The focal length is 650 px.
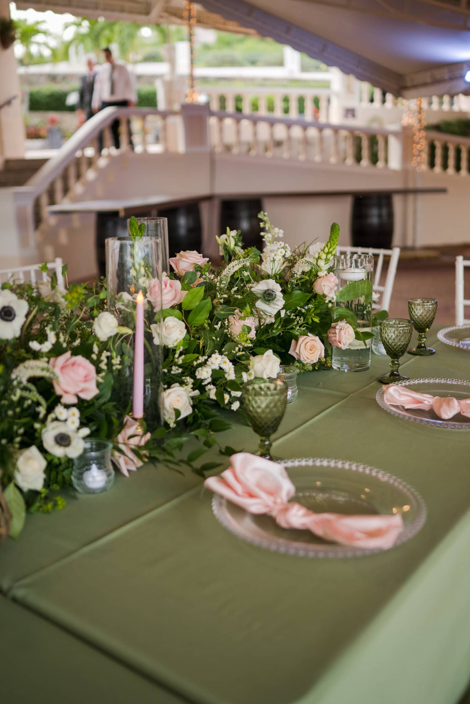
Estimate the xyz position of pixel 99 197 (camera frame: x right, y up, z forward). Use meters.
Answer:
(-1.54, 1.76, 7.43)

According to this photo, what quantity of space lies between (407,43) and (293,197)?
241cm

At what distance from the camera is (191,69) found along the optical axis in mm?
7469

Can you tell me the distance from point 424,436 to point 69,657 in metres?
0.78

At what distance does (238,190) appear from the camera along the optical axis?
8.31 meters

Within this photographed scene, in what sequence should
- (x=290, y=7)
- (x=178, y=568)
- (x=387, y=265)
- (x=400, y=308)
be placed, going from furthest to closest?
(x=387, y=265), (x=290, y=7), (x=400, y=308), (x=178, y=568)

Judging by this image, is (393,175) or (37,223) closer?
(37,223)

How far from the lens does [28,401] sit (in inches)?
37.2

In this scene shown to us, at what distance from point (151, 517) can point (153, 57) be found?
26.1 metres

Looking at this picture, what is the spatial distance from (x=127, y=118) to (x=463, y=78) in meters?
3.67

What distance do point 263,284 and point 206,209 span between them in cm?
709

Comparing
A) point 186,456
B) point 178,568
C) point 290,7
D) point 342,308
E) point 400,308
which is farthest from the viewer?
point 290,7

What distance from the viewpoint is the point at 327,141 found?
1091 cm

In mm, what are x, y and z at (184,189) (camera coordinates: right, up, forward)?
(-610, 1970, 7922)

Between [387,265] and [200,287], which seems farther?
[387,265]

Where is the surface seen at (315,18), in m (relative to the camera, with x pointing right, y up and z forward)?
(0.81, 3.36, 6.59)

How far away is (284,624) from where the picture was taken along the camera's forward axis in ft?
2.30

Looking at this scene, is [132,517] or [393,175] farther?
[393,175]

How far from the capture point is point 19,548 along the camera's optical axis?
866mm

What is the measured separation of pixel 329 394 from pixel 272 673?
909 millimetres

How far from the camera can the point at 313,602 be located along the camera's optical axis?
28.9 inches

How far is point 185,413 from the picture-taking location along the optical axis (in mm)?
1160

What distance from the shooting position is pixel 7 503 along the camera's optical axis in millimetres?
847
